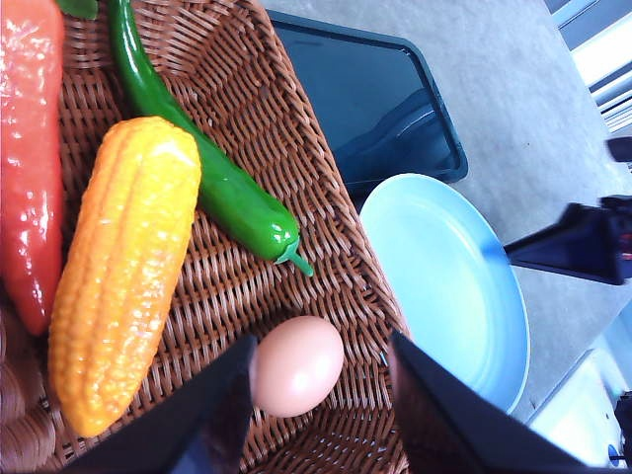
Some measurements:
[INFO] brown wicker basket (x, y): <326, 247>
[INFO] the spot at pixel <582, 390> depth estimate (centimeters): 47.0
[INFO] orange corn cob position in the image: <122, 268>
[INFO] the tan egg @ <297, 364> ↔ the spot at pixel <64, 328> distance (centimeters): 10.1
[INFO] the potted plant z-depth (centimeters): potted plant not visible
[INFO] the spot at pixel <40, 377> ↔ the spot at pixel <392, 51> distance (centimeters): 42.7
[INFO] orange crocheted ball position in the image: orange crocheted ball not found
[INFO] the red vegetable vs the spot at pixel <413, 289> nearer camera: red vegetable
